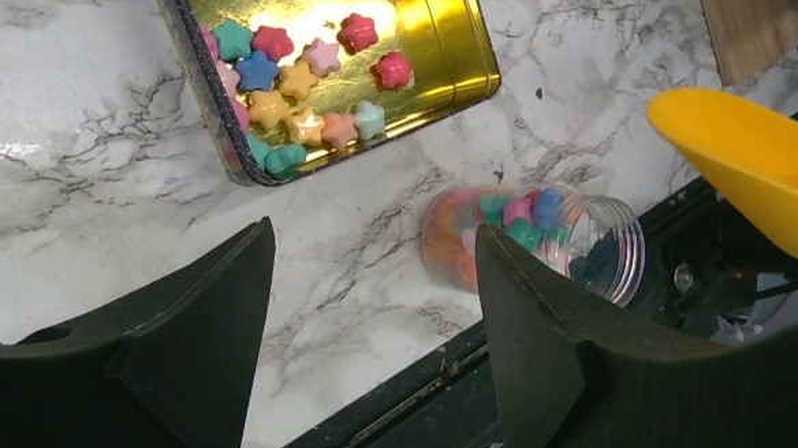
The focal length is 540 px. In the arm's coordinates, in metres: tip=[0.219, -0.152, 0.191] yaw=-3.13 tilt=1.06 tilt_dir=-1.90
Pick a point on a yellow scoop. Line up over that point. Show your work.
Yellow scoop: at (763, 160)
Spot straight below the gripper: (226, 227)
Offset right in the picture ≈ 0.179 m
Offset up in the picture ≈ 0.029 m
Picture right, in the arm's axes = (cos(yaw), sin(yaw)) = (cos(-3.13), sin(-3.13)) = (-1.000, -0.012)
Picture up, in the arm's axes = (-sin(yaw), cos(yaw)) = (0.012, -1.000)
Move = offset right × picture right + offset up × picture up = 0.179 × (-1.000, -0.012) + 0.029 × (0.012, -1.000) = (-0.179, -0.031) m
Goal = tip + move = (0.219, -0.152) + (-0.179, -0.031) = (0.040, -0.183) m
Length of the move = √((-0.179)² + (-0.031)²) = 0.182 m
Lined up before the move (within 0.02 m)? 0.182 ≥ 0.02, so no
